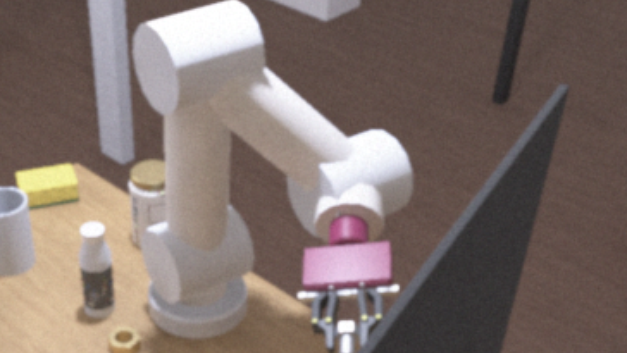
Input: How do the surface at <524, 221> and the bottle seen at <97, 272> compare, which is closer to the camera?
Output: The surface at <524, 221>
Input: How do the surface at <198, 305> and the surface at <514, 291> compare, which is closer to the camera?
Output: The surface at <514, 291>
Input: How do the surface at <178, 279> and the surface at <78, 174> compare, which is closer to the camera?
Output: The surface at <178, 279>
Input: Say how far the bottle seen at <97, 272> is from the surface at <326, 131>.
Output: 0.36 m
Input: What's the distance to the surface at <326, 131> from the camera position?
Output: 1.15 m
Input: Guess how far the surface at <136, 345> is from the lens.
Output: 1.23 m
